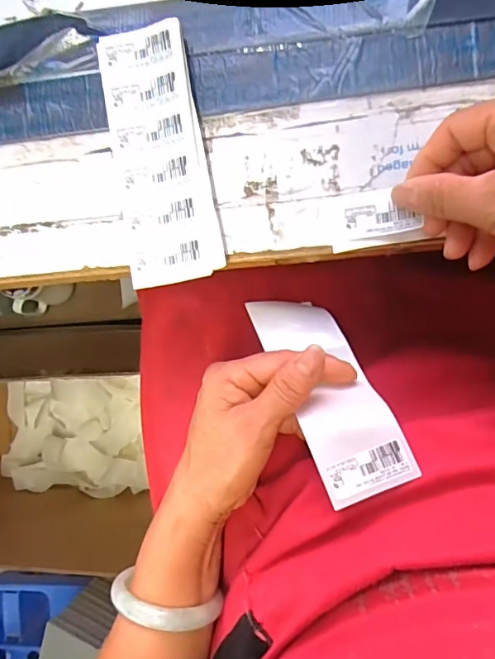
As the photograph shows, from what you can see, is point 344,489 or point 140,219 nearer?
point 344,489

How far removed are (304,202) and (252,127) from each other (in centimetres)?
5.8

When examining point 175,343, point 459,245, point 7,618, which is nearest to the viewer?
point 459,245

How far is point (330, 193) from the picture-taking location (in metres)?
0.294

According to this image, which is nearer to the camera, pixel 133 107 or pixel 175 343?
pixel 133 107

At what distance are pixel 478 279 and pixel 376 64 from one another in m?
0.182

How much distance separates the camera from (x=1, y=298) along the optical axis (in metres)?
0.835

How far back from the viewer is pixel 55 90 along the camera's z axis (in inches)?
12.74

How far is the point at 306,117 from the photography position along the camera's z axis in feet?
0.979

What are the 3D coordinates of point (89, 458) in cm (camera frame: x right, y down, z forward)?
(-34.1, 27.9, 103.8)

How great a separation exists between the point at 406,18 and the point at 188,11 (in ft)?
0.444

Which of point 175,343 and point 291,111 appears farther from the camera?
point 175,343

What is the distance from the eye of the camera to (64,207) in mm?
323

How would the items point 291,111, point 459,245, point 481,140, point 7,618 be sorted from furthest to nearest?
point 7,618, point 291,111, point 459,245, point 481,140

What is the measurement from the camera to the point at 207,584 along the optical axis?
29.7 centimetres

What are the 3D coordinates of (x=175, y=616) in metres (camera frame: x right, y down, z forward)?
(-0.041, 0.166, 0.275)

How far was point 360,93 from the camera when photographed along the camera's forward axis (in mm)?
291

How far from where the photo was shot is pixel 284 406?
27.0 cm

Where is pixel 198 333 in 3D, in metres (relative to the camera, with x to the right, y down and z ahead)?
(-0.037, 0.003, 0.366)

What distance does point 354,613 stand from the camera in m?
0.232

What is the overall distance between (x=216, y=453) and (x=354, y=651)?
11.7cm

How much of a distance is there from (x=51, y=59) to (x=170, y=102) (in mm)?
93

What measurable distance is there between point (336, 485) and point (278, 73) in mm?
248
